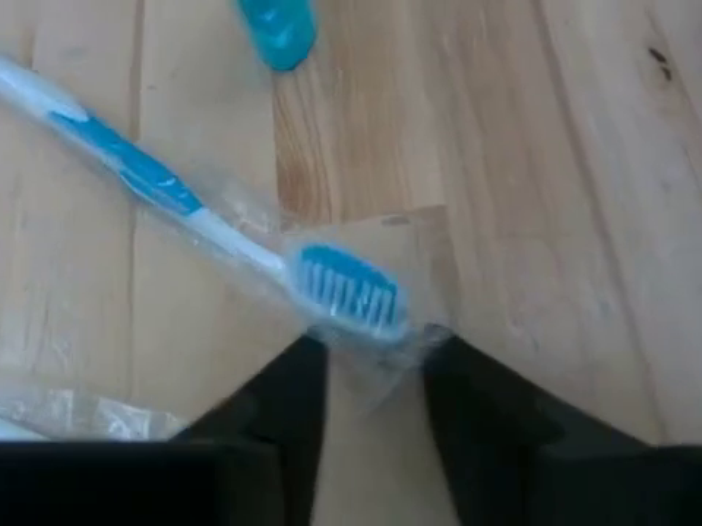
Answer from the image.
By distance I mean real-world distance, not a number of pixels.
Kindly provide the distance between point (614, 493) and point (302, 344). Say it as you would aloud.
=> sixty millimetres
How far away does point (351, 208) sit from the point where this was shot? Say it as you would aloud.
=> one hundred five millimetres
distance from camera to point (686, 100)? Say it as you would aloud.
=> one hundred four millimetres
I'm trying to figure out how much farther back point (518, 149) is than point (578, 412). Any idea? Say it as you would aloud.
=> thirty-five millimetres
